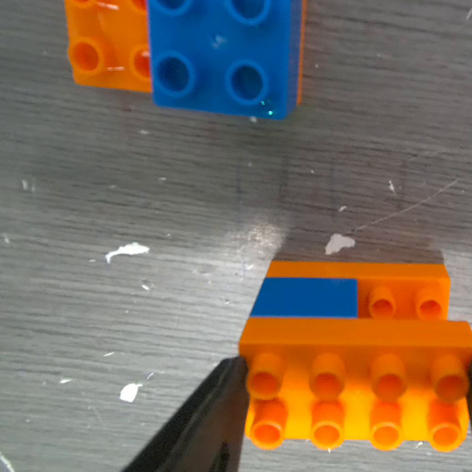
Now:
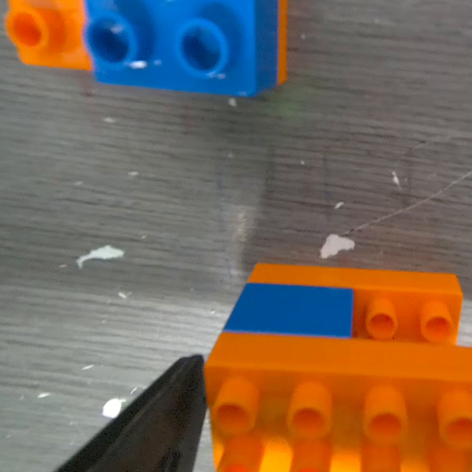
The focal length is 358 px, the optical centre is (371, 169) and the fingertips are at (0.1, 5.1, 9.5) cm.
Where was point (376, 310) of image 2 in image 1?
[377, 296]
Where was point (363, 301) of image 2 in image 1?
[366, 289]
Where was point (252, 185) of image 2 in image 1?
[267, 190]
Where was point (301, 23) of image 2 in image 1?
[315, 55]
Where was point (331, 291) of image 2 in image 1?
[338, 282]
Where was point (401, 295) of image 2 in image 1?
[398, 283]
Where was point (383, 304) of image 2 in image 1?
[383, 291]
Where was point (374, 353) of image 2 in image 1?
[378, 329]
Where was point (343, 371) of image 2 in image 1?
[353, 343]
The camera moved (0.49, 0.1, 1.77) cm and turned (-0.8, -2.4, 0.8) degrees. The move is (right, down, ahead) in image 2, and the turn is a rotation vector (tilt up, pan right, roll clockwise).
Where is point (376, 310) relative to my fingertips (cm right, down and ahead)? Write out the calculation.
Match in image 1: (377, 296)
Lens distortion: small
Corrected for the turn = (377, 296) rotated by (0.8, 2.4, -0.8) degrees = (394, 290)
Disparity in y = 290 - 310 = -20 px
Pixels from centre = 290 - 169 = 121 px
Depth = (focal length * move down - pixels from centre * move ahead) / disparity = (358 * 0.1 - 121 * 1.77) / (-20) = (35.8 - 214.17) / (-20) = -178.37 / (-20) = 8.9 cm
Right of the camera ≈ 0.1 cm
Down from the camera ≈ 3.3 cm
Offset = (right, down, depth) - fingertips = (0.1, 3.3, 8.9) - (0.1, 5.1, 9.5) = (0.0, -1.8, -0.6) cm
Is that point where the fingertips would close? no
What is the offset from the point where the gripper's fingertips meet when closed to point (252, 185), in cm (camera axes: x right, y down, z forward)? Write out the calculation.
Match in image 1: (267, 190)
Lens distortion: small
Corrected for the turn = (267, 190) rotated by (0.8, 2.4, -0.8) degrees = (283, 186)
Disparity in x = 283 - 252 = 31 px
Pixels from centre = 283 - 371 = -88 px
Depth = (focal length * move right - pixels from centre * move ahead) / disparity = (358 * 0.49 - (-88) * 1.77) / 31 = (175.42 - (-155.76)) / 31 = 331.18 / 31 = 10.7 cm
Right of the camera = (x - centre x) * depth / focal length = (252 - 371) * 10.7 / 358 = -3.6 cm
Down from the camera = (y - centre y) * depth / focal length = (185 - 169) * 10.7 / 358 = 0.5 cm
Offset = (right, down, depth) - fingertips = (-3.6, 0.5, 10.7) - (0.1, 5.1, 9.5) = (-3.7, -4.6, 1.2) cm
Is that point where the fingertips would close? no
